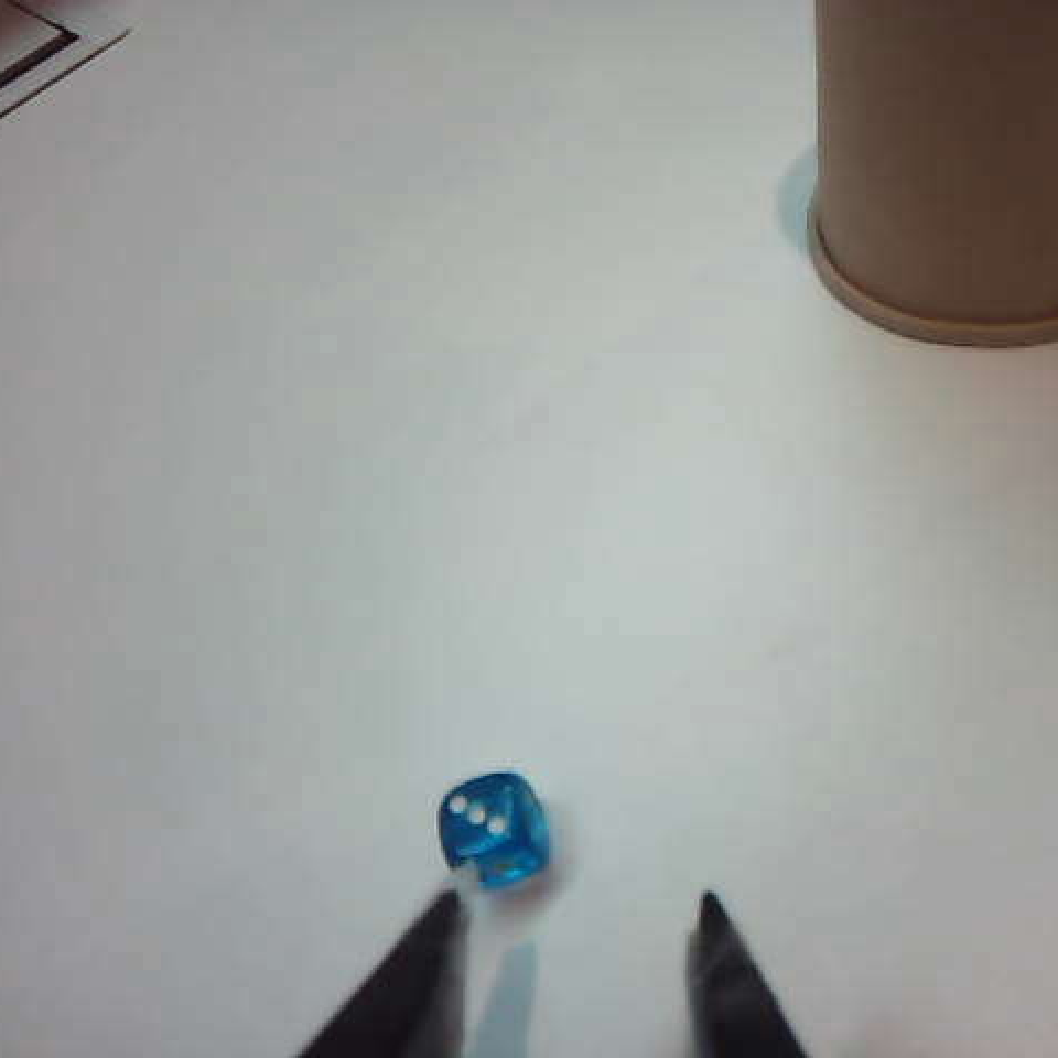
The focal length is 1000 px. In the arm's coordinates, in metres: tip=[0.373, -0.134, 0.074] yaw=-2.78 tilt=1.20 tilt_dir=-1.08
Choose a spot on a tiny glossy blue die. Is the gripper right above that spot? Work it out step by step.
Tiny glossy blue die: at (494, 829)
Where the gripper would land: (692, 1026)
Gap right in the picture ≈ -0.022 m
Gap up in the picture ≈ 0.021 m
Picture right, in the arm's axes = (cos(yaw), sin(yaw)) = (cos(-2.78), sin(-2.78)) = (-0.935, -0.354)
Picture up, in the arm's axes = (-sin(yaw), cos(yaw)) = (0.354, -0.935)
Move = gap right × picture right + gap up × picture up = -0.022 × (-0.935, -0.354) + 0.021 × (0.354, -0.935) = (0.028, -0.012) m
Goal = tip + move = (0.373, -0.134) + (0.028, -0.012) = (0.401, -0.146) m
Distance to move = √(0.028² + (-0.012)²) = 0.030 m
Lined up (within 0.02 m)? 0.030 ≥ 0.02, so no
